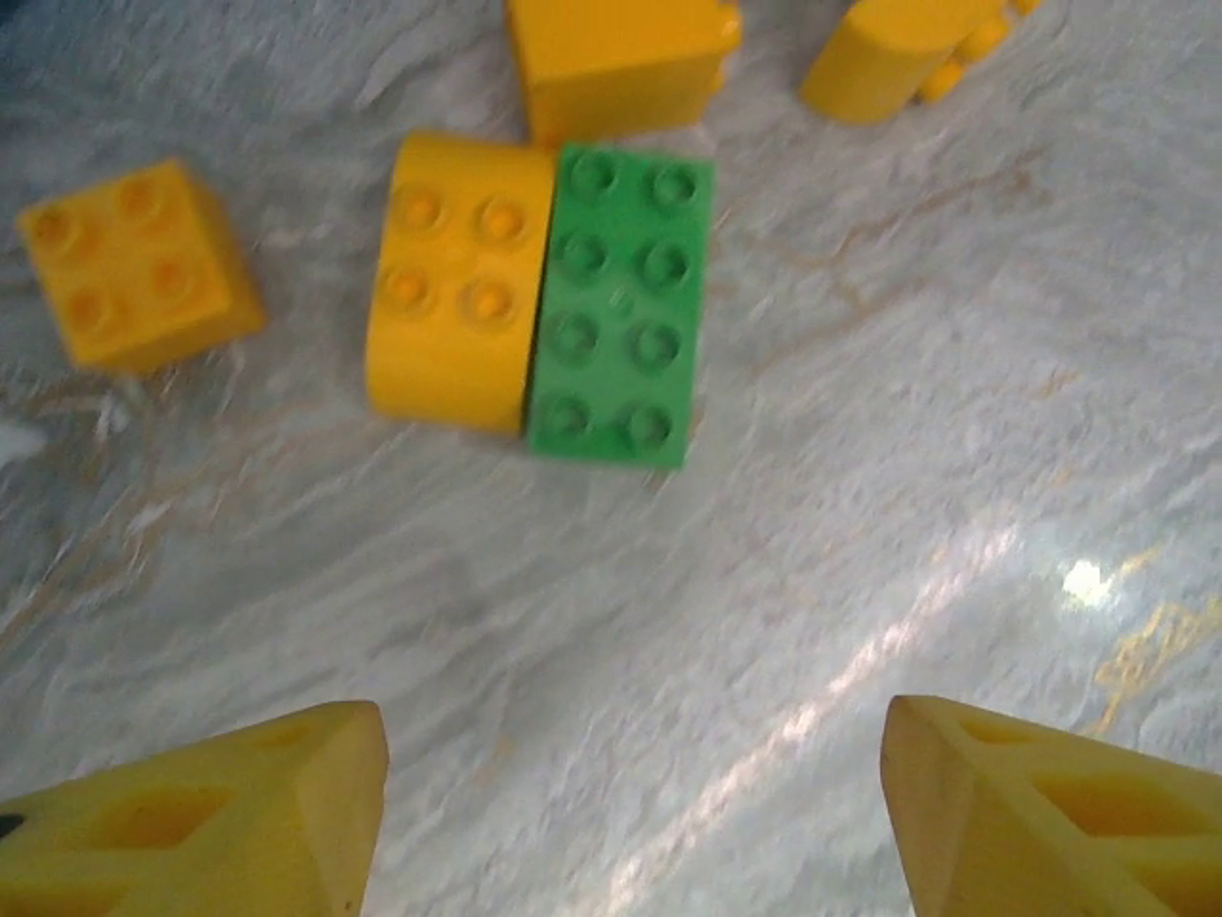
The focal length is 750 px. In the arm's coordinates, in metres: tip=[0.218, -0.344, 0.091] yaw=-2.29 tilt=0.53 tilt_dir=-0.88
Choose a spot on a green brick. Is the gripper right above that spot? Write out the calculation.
Green brick: at (621, 308)
Spot straight below the gripper: (600, 642)
Gap right in the picture ≈ 0.004 m
Gap up in the picture ≈ 0.068 m
Picture right, in the arm's axes = (cos(yaw), sin(yaw)) = (cos(-2.29), sin(-2.29)) = (-0.659, -0.752)
Picture up, in the arm's axes = (-sin(yaw), cos(yaw)) = (0.752, -0.659)
Move = gap right * picture right + gap up * picture up = 0.004 * (-0.659, -0.752) + 0.068 * (0.752, -0.659) = (0.049, -0.048) m
Goal = tip + move = (0.218, -0.344) + (0.049, -0.048) = (0.267, -0.392) m
Length of the move = sqrt(0.049^2 + (-0.048)^2) = 0.069 m
Lined up (within 0.02 m)? 0.069 >= 0.02, so no
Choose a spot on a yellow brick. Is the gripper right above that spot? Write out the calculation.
Yellow brick: at (455, 277)
Spot straight below the gripper: (600, 642)
Gap right in the picture ≈ -0.029 m
Gap up in the picture ≈ 0.074 m
Picture right, in the arm's axes = (cos(yaw), sin(yaw)) = (cos(-2.29), sin(-2.29)) = (-0.659, -0.752)
Picture up, in the arm's axes = (-sin(yaw), cos(yaw)) = (0.752, -0.659)
Move = gap right * picture right + gap up * picture up = -0.029 * (-0.659, -0.752) + 0.074 * (0.752, -0.659) = (0.075, -0.027) m
Goal = tip + move = (0.218, -0.344) + (0.075, -0.027) = (0.293, -0.371) m
Length of the move = sqrt(0.075^2 + (-0.027)^2) = 0.080 m
Lined up (within 0.02 m)? 0.080 >= 0.02, so no
